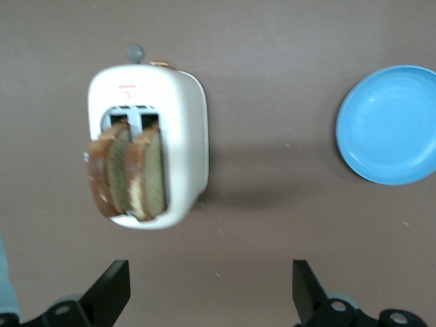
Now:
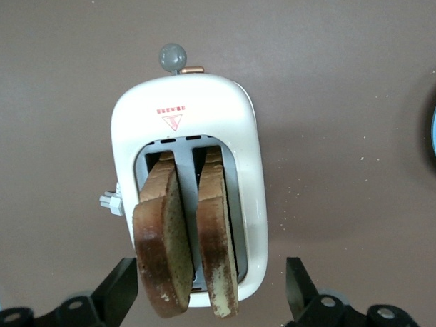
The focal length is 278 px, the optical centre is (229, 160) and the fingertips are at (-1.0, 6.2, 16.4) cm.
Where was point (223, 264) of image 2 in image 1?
[139, 180]
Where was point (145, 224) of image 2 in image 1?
[96, 151]
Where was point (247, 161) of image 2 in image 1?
[175, 126]
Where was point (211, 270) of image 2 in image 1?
[131, 182]
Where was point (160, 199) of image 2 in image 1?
[109, 139]
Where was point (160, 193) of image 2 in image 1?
[111, 137]
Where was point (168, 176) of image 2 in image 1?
[119, 129]
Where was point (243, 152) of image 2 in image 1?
[172, 120]
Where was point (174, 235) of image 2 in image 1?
[118, 166]
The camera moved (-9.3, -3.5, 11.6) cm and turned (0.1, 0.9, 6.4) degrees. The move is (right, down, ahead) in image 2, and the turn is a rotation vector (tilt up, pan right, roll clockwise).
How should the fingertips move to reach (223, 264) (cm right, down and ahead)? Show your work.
Match in image 1: (139, 180)
Lens distortion: small
Without the rotation = (139, 180) rotated by (-0.1, -0.9, -6.4) degrees = (137, 191)
Shift in x = 137 − 223 = -86 px
Pixels from centre = 137 − 229 = -92 px
Depth = (focal length × move right − pixels from centre × move ahead) ÷ shift = (278 × (-9.3) − (-92) × 11.6) ÷ (-86) = (-2585.4 − (-1067.2)) ÷ (-86) = -1518.2 ÷ (-86) = 17.7 cm
Right of the camera = (x − centre x) × depth ÷ focal length = (223 − 229) × 17.7 ÷ 278 = -0.4 cm
Down from the camera = (y − centre y) × depth ÷ focal length = (264 − 160) × 17.7 ÷ 278 = 6.6 cm
From the fingertips = (right, down, depth) − fingertips = (-0.4, 6.6, 17.7) − (-1.0, 6.2, 16.4) = (0.6, 0.4, 1.3) cm
Is that point where the fingertips would close? maybe
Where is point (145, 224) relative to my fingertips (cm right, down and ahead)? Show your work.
Match in image 1: (96, 151)
Lens distortion: small
Without the rotation = (96, 151) rotated by (-0.1, -0.9, -6.4) degrees = (90, 167)
Shift in y = 167 − 224 = -57 px
Pixels from centre = 167 − 160 = 7 px
Depth = (focal length × move down − pixels from centre × move ahead) ÷ shift = (278 × (-3.5) − 7 × 11.6) ÷ (-57) = (-973 − 81.2) ÷ (-57) = -1054.2 ÷ (-57) = 18.5 cm
Right of the camera = (x − centre x) × depth ÷ focal length = (145 − 229) × 18.5 ÷ 278 = -5.6 cm
Down from the camera = (y − centre y) × depth ÷ focal length = (224 − 160) × 18.5 ÷ 278 = 4.3 cm
From the fingertips = (right, down, depth) − fingertips = (-5.6, 4.3, 18.5) − (-1.0, 6.2, 16.4) = (-4.6, -1.9, 2.1) cm
Is that point where the fingertips would close? no
